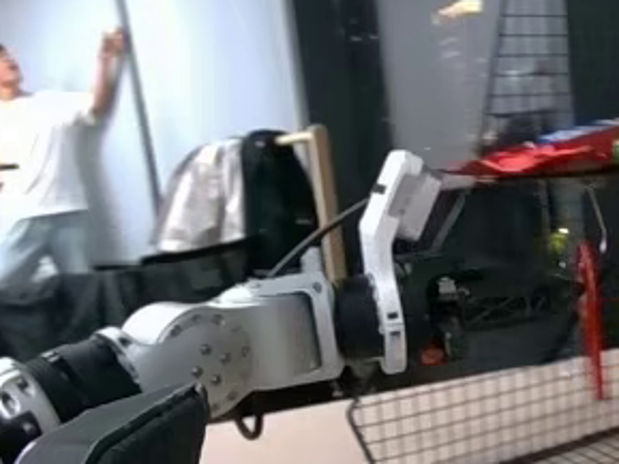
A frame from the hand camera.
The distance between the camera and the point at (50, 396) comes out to 40cm.
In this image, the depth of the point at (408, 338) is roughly 46cm.
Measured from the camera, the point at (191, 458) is 10cm away.
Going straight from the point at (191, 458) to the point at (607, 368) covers 69cm.
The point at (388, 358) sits 46cm from the camera.
